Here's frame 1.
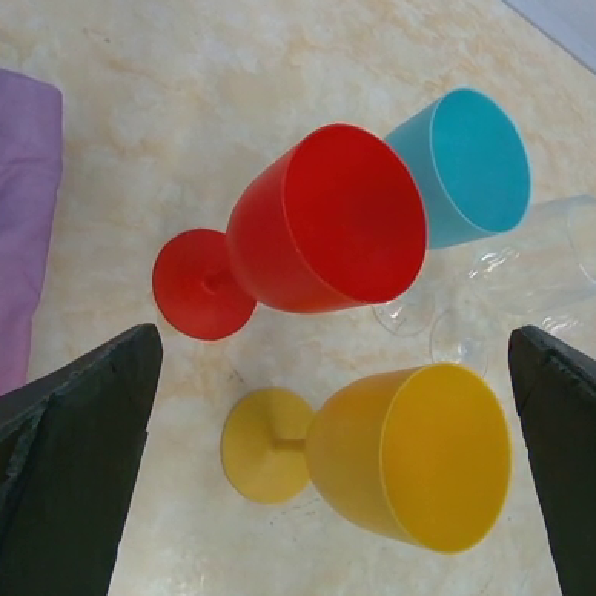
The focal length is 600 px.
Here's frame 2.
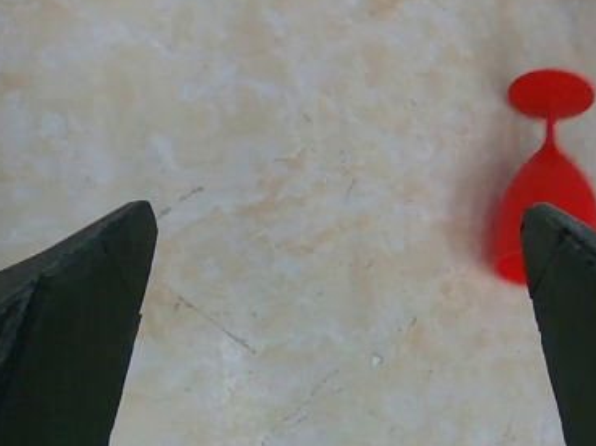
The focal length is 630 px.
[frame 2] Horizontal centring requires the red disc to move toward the left.
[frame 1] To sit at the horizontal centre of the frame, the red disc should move right.
